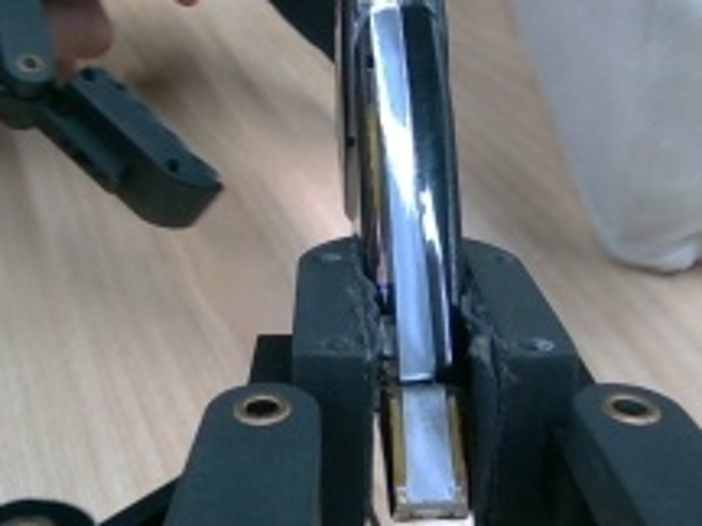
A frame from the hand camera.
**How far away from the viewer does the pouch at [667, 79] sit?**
Approximately 14 centimetres.

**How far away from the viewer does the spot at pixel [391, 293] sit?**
Approximately 9 centimetres.

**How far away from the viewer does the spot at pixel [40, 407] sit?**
Approximately 17 centimetres.

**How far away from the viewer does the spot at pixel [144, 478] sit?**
Approximately 16 centimetres.

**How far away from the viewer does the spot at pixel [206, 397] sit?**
Approximately 17 centimetres.

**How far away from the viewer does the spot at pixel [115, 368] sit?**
Approximately 18 centimetres.

